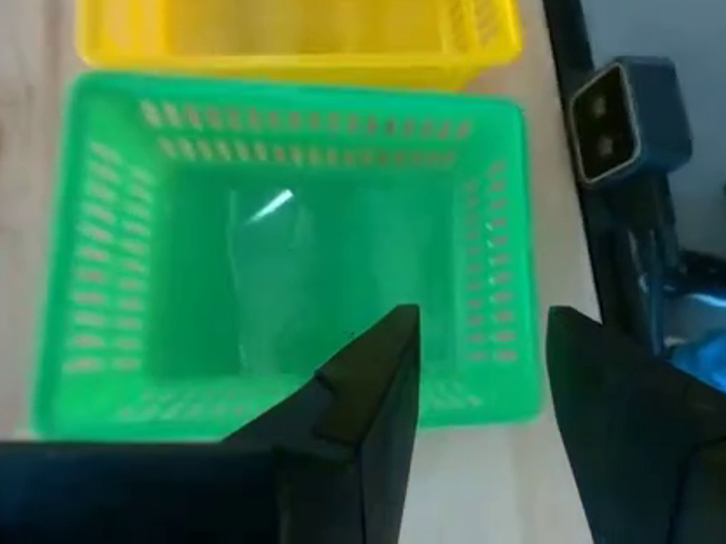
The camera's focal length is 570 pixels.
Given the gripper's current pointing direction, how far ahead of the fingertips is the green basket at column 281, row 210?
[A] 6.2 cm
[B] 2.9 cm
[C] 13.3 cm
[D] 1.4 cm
C
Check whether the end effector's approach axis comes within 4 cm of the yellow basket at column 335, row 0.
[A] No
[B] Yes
A
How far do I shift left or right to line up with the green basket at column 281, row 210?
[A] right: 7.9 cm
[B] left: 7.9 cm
B
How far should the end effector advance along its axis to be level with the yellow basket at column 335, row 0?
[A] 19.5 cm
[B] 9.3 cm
A
